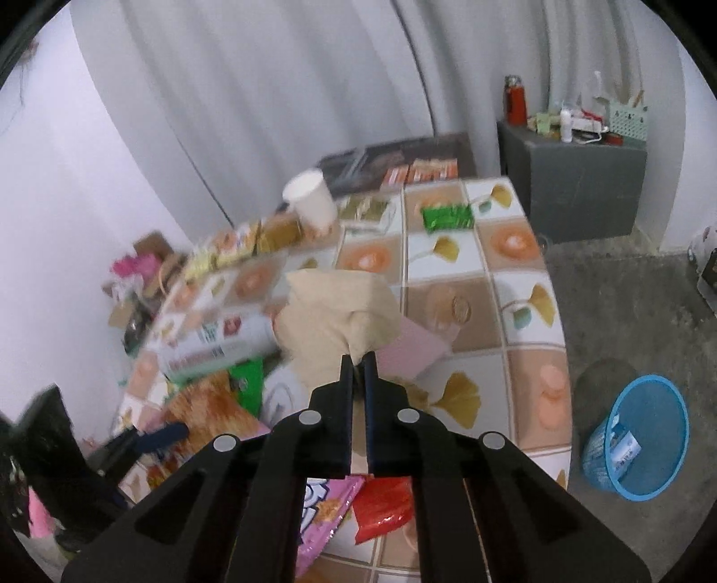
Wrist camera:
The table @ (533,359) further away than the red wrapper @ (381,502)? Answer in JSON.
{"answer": true}
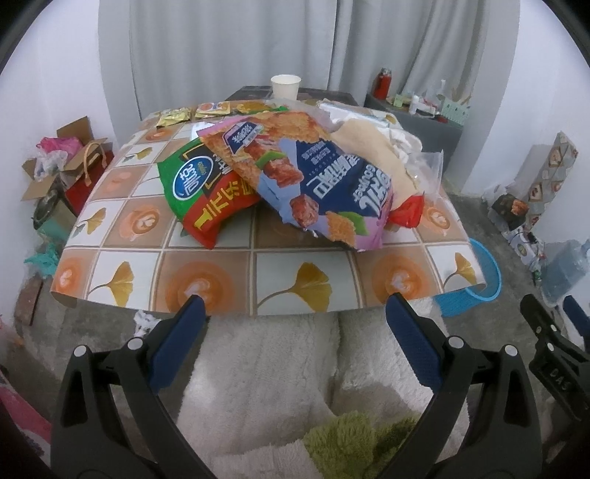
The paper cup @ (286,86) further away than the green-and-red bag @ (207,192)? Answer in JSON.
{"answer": true}
